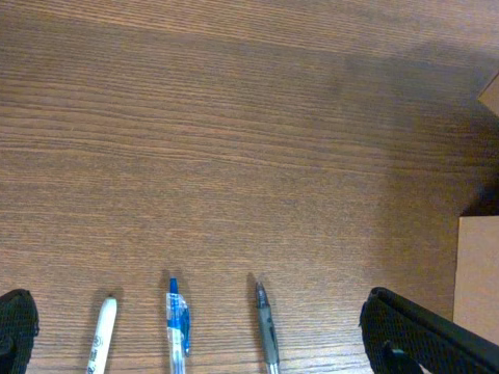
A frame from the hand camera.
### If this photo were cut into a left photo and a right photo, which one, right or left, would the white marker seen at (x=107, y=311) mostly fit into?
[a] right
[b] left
b

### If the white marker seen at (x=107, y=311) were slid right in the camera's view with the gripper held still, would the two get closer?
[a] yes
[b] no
a

